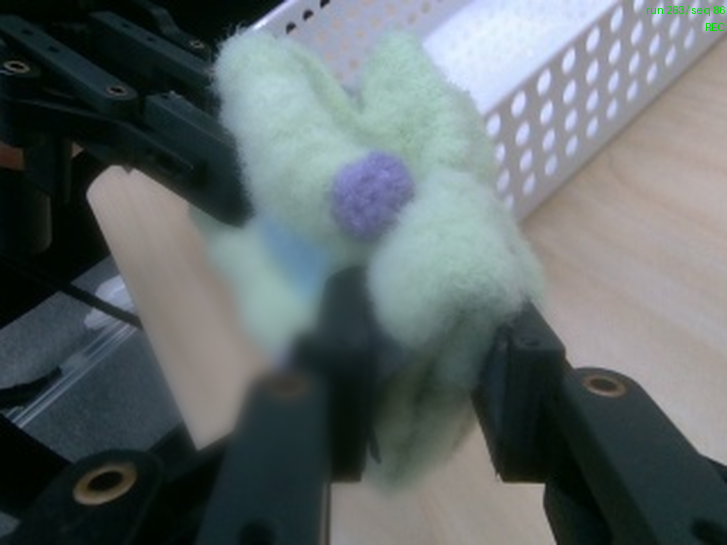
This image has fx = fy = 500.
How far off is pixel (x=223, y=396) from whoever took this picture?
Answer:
around 25.6 cm
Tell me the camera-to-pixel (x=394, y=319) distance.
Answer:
around 7.9 cm
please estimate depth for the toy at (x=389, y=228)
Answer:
around 8.4 cm
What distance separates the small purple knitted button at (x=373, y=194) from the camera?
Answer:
around 8.3 cm
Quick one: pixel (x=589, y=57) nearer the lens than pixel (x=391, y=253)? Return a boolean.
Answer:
false
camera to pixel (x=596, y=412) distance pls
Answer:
around 6.2 cm
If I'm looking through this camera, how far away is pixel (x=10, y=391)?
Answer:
around 128.7 cm
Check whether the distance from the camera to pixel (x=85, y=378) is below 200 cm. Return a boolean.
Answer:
true
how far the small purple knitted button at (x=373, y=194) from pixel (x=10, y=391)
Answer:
around 155.1 cm
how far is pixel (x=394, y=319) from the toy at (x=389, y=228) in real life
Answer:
around 1.6 cm
